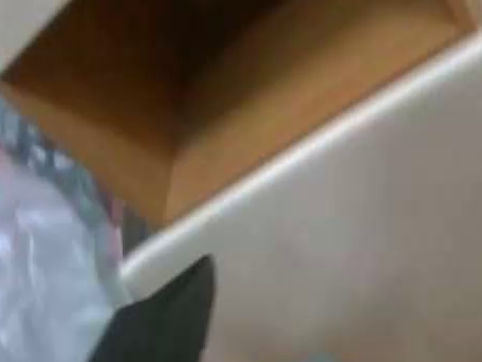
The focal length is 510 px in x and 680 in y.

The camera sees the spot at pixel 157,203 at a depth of 65.3 cm.
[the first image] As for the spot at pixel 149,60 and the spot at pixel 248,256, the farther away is the spot at pixel 149,60.
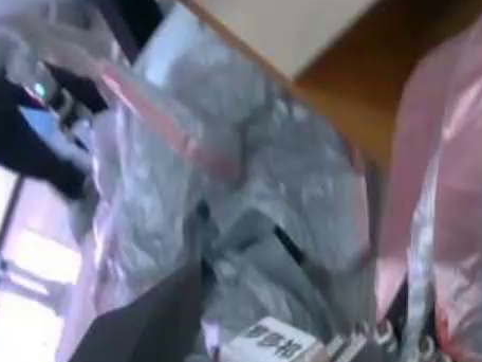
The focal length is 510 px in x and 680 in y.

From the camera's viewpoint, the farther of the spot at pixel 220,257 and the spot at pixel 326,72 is the spot at pixel 220,257.
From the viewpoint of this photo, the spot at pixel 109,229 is 110.1 cm away.
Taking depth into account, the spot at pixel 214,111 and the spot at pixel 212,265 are 23.3 cm apart.
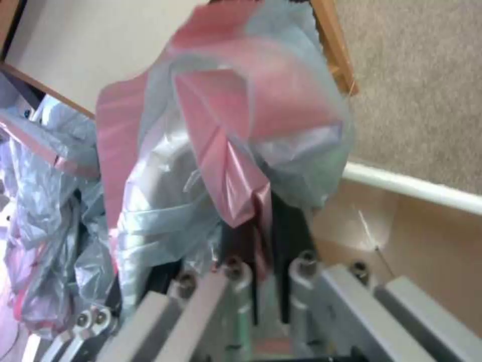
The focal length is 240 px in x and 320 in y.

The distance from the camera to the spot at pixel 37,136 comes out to 67.6 cm.
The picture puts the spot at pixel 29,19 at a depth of 30.7 cm.
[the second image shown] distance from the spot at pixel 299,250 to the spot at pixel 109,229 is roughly 44.4 cm
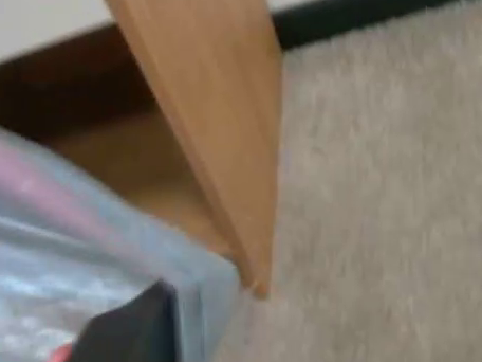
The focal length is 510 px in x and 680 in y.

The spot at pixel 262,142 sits 64.0 cm from the camera.
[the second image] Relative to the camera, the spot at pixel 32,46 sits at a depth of 158.4 cm.
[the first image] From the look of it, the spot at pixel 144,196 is 64.0 cm from the camera.
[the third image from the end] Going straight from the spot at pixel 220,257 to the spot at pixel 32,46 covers 88.0 cm.
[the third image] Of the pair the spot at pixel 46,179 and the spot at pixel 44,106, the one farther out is the spot at pixel 44,106.
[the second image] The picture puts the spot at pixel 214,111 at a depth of 106.9 cm.
